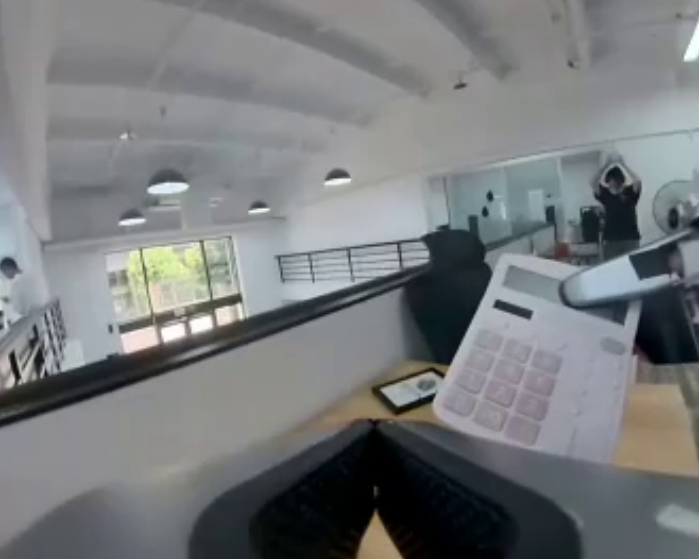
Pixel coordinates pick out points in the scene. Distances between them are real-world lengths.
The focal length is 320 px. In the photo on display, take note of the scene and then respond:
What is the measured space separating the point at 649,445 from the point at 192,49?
190.38 inches

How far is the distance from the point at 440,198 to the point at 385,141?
5.207 ft

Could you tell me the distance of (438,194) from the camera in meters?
5.797

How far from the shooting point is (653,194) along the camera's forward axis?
355.4 centimetres

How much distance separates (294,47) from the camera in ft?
11.880

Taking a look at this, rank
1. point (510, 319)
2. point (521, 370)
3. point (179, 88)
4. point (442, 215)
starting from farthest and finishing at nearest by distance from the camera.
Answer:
point (442, 215)
point (179, 88)
point (510, 319)
point (521, 370)

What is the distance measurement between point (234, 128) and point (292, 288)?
3554mm

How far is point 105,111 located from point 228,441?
5.232 meters

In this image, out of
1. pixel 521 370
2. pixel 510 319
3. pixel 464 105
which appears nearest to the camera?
pixel 521 370

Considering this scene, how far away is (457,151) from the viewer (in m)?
5.276

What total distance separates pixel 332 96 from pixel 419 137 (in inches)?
69.12

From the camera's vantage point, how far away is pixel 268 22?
2.987m

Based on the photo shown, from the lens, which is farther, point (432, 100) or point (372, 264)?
point (372, 264)

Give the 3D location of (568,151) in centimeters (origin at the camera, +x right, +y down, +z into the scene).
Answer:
(349.8, -206.6, 427.6)

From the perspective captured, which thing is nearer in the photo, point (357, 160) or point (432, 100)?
point (432, 100)

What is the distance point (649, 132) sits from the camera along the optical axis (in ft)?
11.026

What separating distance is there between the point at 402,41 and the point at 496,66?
5.364 ft

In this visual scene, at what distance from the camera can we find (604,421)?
0.138m

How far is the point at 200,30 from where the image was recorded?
2.917 metres

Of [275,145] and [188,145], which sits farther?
[275,145]

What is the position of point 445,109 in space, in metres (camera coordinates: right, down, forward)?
(1.683, -3.076, 5.193)

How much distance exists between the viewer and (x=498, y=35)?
11.285 ft

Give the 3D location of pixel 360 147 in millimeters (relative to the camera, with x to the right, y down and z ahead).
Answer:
(190, -2703, 6280)
